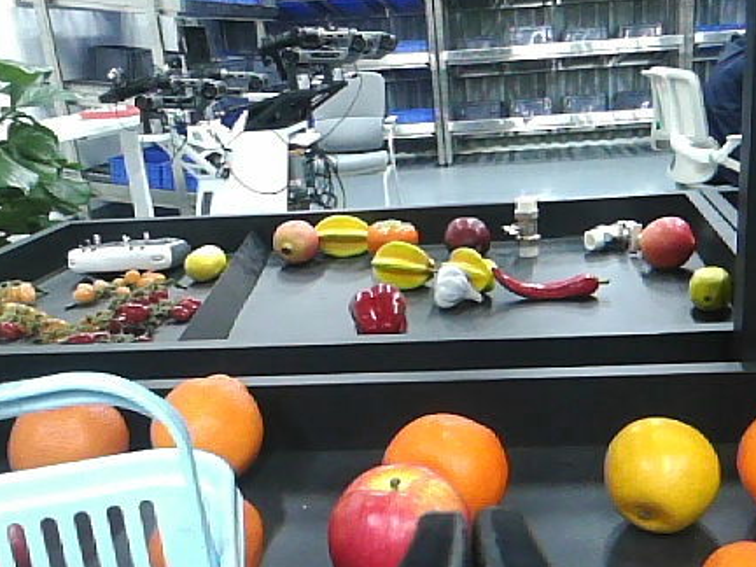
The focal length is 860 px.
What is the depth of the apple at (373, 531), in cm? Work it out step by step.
True size ≈ 9.1 cm
Edges: (332, 566), (440, 476)
Apparent size = √((440 − 332)² + (566 − 476)²) = 141 px
Depth = focal length × true size ÷ apparent size = 860 × 9.1 ÷ 141 = 55.5 cm
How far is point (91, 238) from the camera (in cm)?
162.6
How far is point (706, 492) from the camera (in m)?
0.627
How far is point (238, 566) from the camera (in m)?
0.382
